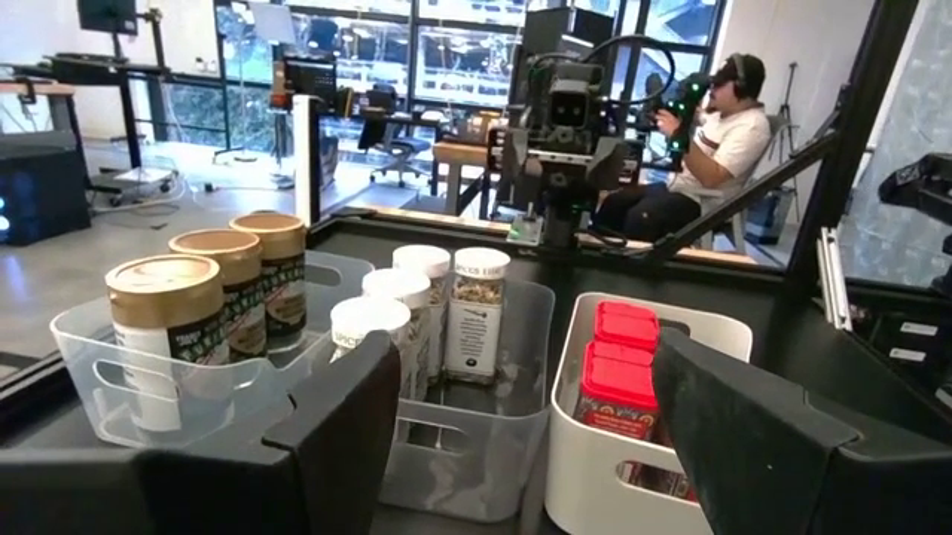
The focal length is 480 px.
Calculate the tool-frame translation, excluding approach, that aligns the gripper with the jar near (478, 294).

left: 13 millimeters and down: 94 millimeters

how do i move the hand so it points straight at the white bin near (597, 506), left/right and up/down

right: 55 millimeters and down: 162 millimeters

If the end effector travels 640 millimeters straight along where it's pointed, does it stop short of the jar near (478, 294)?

no

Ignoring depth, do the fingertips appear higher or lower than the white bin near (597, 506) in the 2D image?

higher

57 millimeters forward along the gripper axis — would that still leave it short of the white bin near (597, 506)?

yes

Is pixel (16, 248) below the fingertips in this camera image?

no

